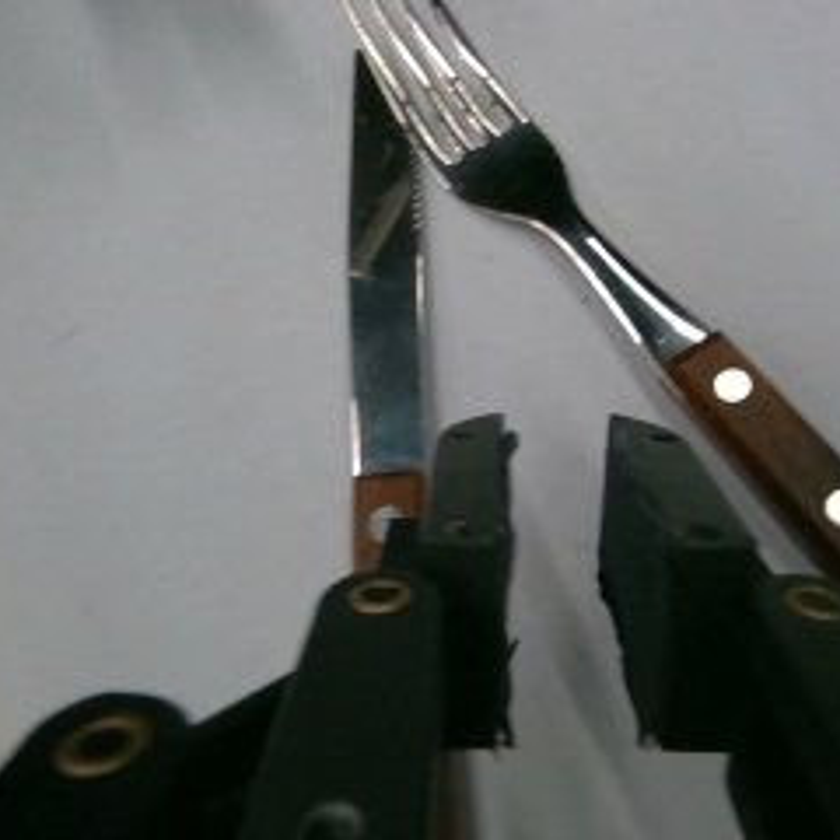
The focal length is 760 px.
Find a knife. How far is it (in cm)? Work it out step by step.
Position in the image: (383, 257)
Edge pixels: (352, 313), (422, 311)
Apparent size = sqrt((422 - 352)**2 + (313 - 311)**2) = 70 px
Actual size ~ 1.4 cm
Depth = focal length * actual size / apparent size = 760 * 1.4 / 70 = 15.2 cm
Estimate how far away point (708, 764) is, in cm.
11.7
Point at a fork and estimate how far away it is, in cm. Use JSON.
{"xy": [488, 148], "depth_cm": 16.3}
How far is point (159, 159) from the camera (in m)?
0.173
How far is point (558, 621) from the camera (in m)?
0.128
